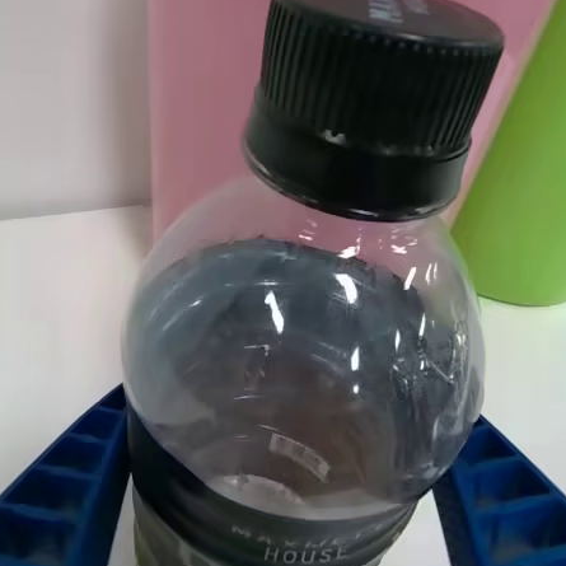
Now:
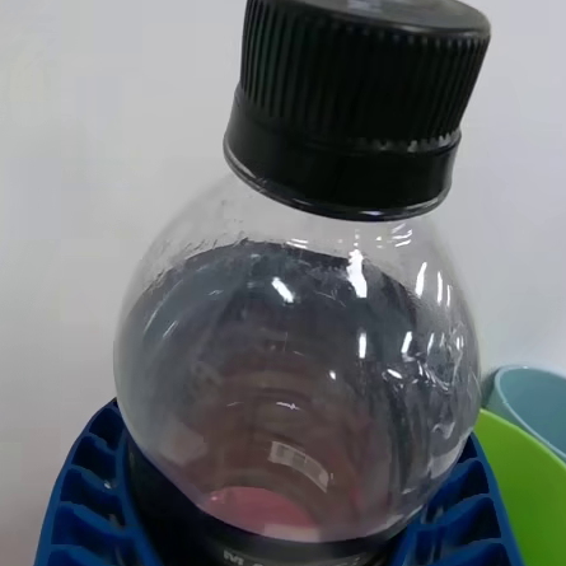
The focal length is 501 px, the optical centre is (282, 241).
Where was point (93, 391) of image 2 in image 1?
out of view
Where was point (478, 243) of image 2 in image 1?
out of view
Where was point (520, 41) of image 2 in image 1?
out of view
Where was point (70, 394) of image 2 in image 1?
out of view
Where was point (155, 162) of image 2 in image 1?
out of view
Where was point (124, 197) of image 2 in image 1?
out of view
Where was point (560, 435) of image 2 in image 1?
out of view
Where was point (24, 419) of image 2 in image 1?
out of view
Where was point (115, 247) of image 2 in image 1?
out of view
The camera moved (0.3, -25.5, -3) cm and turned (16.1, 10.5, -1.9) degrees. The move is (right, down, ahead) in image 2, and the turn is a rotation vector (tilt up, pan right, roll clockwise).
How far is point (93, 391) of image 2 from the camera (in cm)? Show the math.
Same point in image 1: out of view, so can't triangulate
Depth: about 25.2 cm
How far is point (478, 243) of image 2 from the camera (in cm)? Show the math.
Same point in image 1: out of view, so can't triangulate
Depth: about 37.9 cm
